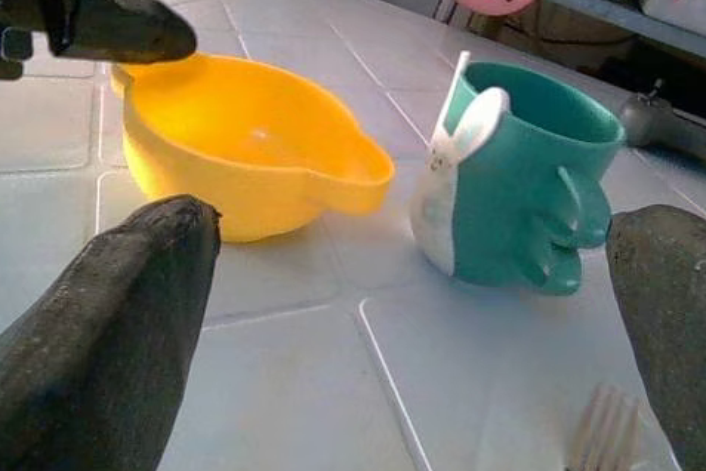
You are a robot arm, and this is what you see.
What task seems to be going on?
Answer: handling tableware on a tiled surface
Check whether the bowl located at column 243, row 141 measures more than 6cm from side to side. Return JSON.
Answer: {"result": true}
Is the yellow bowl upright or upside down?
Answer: upright
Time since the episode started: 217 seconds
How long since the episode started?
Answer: 217 seconds
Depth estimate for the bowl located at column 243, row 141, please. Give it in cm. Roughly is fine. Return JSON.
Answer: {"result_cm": 32}
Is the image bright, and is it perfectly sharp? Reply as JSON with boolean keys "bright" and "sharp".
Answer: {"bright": true, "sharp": false}
